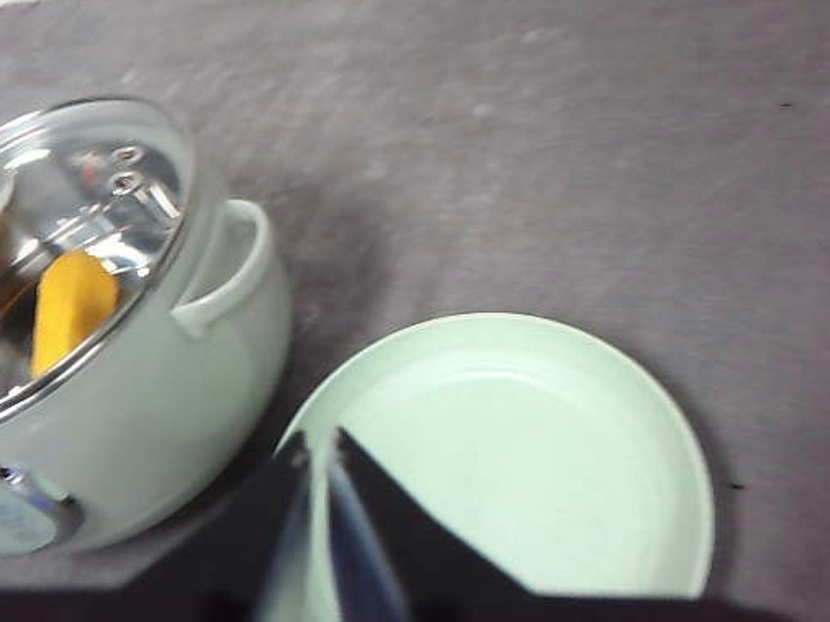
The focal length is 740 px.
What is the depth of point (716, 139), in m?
0.432
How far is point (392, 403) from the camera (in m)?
0.394
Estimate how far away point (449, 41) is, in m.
0.594
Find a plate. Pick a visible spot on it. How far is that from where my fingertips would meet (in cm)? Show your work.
Where the fingertips would meet: pixel (320, 448), depth ~ 13.4 cm
Plate: pixel (524, 431), depth ~ 36.0 cm
Forward = object depth - fingertip depth = 36.0 - 13.4 = 22.6 cm
Right of the fingertips ~ 9.9 cm
Down from the fingertips ~ 3.5 cm
Straight-line distance = sqrt(forward**2 + right**2 + down**2) = sqrt(22.6**2 + 9.9**2 + 3.5**2) = 24.9 cm
